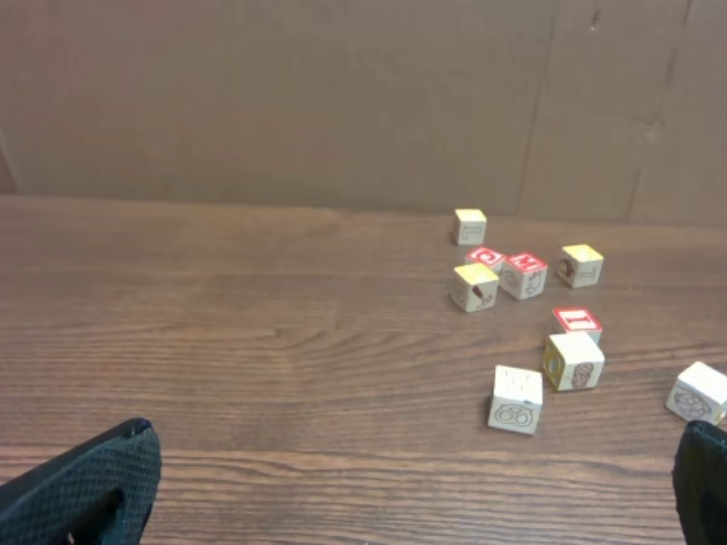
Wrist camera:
From the viewpoint of this photo, the point at [380, 341] is 39 cm away.
The distance between the lens and the point at [85, 512] is 7 cm.
The camera sees the point at [697, 167] at a depth of 57 cm.
The actual distance between the point at [85, 512] and the point at [303, 258] is close to 44 cm.
